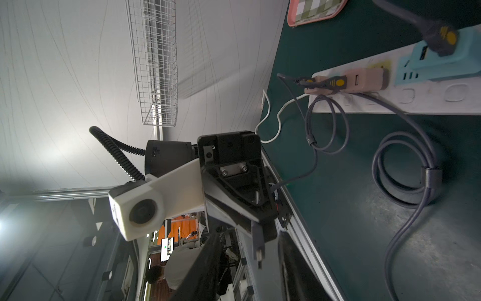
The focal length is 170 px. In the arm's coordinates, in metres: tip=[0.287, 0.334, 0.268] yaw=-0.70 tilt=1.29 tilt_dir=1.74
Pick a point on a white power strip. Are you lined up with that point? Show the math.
White power strip: at (446, 97)
Where the gripper would land if it went straight down: (467, 217)
Error right in the image ≈ 0.016 m, after correcting for the viewing angle (in raw pixels, the point is left of the landing spot)
Error up in the image ≈ 0.118 m
Image right, in the arm's axes = (cos(yaw), sin(yaw)) = (cos(-0.70), sin(-0.70)) = (0.765, -0.644)
Image up, in the arm's axes = (-sin(yaw), cos(yaw)) = (0.644, 0.765)
Move = error right * image right + error up * image up = 0.016 * (0.765, -0.644) + 0.118 * (0.644, 0.765) = (0.088, 0.080) m
Goal = tip + move = (0.287, 0.334) + (0.088, 0.080) = (0.375, 0.414) m
Length of the move = sqrt(0.088^2 + 0.080^2) = 0.119 m
Lined up (within 0.02 m)? 0.119 >= 0.02, so no
